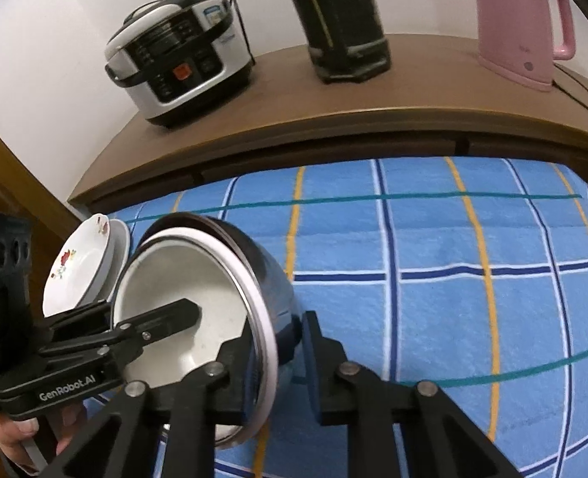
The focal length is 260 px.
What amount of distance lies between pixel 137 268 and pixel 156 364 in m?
0.062

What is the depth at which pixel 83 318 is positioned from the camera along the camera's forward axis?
0.136 metres

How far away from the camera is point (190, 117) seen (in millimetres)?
359

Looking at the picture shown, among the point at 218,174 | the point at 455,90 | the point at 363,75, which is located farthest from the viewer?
the point at 218,174

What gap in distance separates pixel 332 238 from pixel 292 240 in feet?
0.111

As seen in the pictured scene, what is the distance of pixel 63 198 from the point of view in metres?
0.398

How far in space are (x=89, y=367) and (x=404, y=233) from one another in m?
0.219

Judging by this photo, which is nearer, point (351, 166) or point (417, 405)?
point (417, 405)

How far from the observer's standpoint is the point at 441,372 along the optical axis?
129mm

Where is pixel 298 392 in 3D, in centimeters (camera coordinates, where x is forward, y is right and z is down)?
(14.7, 0.4, 9.9)

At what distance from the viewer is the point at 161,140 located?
35.0 centimetres

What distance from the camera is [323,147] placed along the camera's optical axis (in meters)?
0.282

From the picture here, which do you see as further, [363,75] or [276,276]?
[363,75]

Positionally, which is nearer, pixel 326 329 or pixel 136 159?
pixel 326 329

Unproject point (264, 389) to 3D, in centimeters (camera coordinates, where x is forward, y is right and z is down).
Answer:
(8.8, -1.1, 5.8)

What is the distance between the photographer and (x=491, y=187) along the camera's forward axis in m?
0.191

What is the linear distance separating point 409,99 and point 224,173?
24.4cm

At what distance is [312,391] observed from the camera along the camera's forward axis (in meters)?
0.074

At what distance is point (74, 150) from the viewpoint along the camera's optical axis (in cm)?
41.4

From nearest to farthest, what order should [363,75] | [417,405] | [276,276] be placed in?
[417,405] → [276,276] → [363,75]

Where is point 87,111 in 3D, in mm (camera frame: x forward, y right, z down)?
(429, -501, -329)

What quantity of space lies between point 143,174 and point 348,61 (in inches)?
12.83

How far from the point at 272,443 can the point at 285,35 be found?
694 mm
